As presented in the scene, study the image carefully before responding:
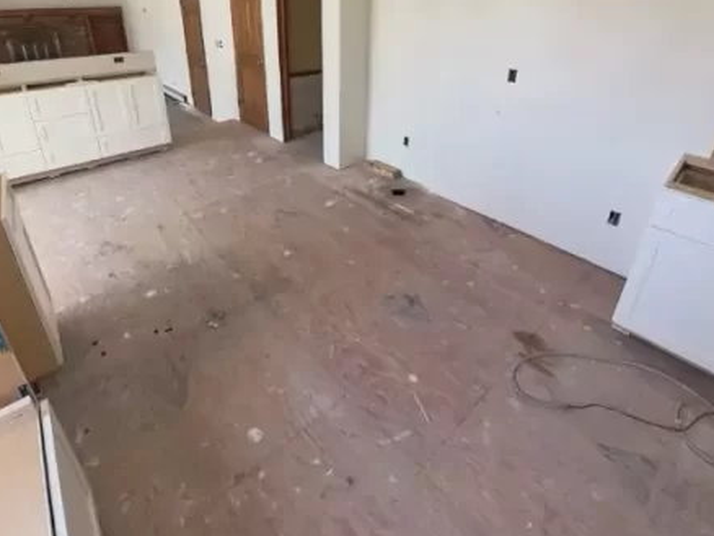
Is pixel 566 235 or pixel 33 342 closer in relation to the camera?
pixel 33 342

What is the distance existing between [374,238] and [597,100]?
62.5 inches

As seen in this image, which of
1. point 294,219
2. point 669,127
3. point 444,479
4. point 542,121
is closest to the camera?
point 444,479

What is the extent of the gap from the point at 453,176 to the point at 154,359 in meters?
2.32

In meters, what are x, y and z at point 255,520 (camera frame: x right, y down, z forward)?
(-0.37, 0.77, 1.85)

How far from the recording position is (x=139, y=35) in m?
6.02

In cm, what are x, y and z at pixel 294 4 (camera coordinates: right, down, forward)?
(-65, -271, 399)

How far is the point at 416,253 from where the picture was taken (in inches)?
119

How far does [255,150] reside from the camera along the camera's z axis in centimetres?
429

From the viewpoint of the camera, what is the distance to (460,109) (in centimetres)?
314

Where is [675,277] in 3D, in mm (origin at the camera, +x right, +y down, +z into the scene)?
(1410, -50, 2225)

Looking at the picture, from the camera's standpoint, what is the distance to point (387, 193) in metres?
3.64

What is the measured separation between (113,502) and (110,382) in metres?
0.56

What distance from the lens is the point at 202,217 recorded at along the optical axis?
10.9 feet

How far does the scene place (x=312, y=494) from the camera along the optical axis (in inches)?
75.7

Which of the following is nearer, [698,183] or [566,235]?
[698,183]

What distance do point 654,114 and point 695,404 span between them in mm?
1367

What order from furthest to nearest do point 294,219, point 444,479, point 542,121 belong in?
point 294,219 > point 542,121 > point 444,479

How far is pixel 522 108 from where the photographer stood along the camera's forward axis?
9.29ft

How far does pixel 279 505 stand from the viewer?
189cm

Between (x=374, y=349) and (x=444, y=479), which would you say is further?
(x=374, y=349)

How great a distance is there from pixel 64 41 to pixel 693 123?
7211 millimetres

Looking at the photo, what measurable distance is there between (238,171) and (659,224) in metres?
3.07
